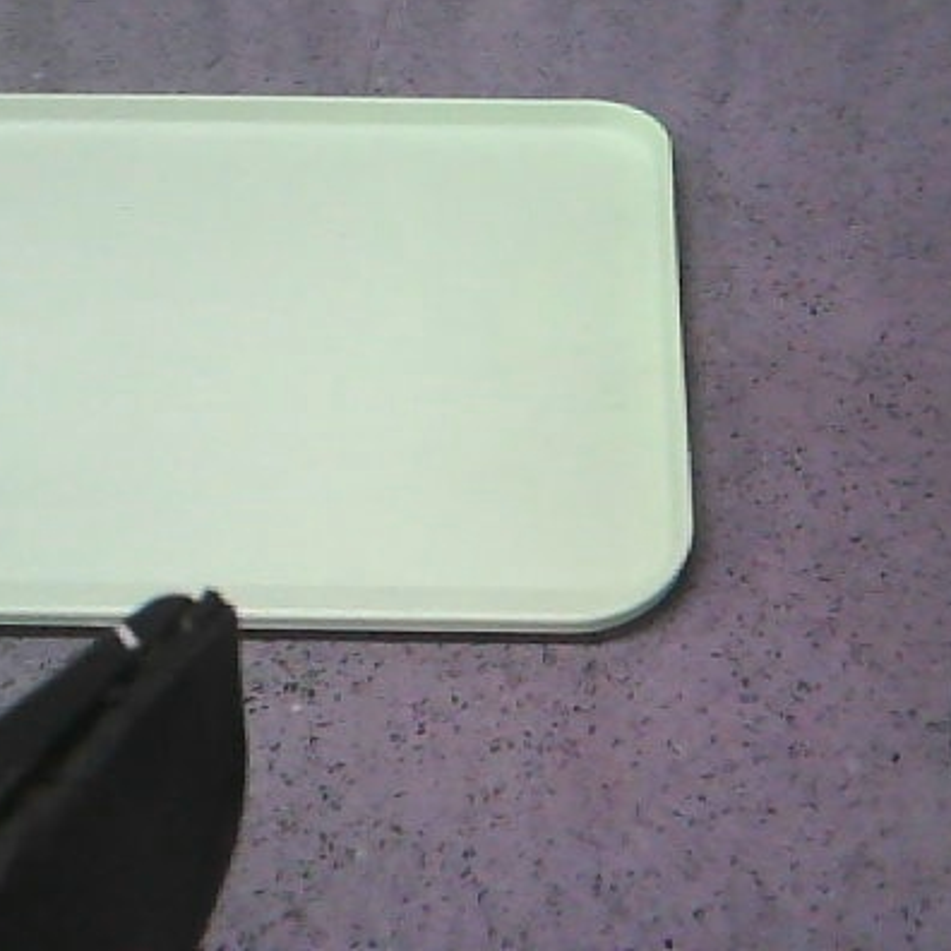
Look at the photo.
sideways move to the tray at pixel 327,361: left by 9 centimetres
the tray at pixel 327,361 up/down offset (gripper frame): down by 8 centimetres
